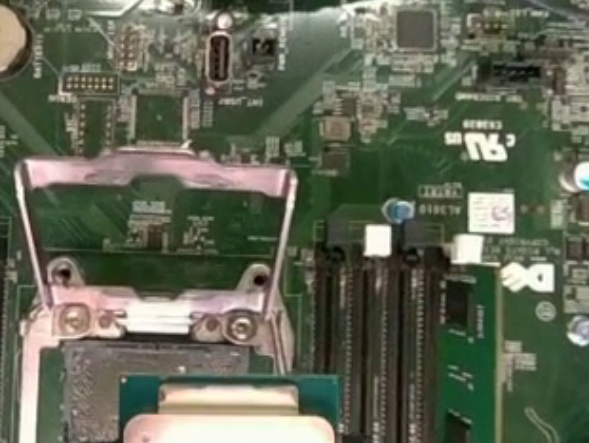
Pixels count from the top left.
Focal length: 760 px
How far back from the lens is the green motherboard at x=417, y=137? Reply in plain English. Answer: Roughly 22 centimetres from the viewpoint.
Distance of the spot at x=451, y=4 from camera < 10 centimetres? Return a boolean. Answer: False
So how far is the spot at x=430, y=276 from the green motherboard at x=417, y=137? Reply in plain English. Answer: ~4 centimetres
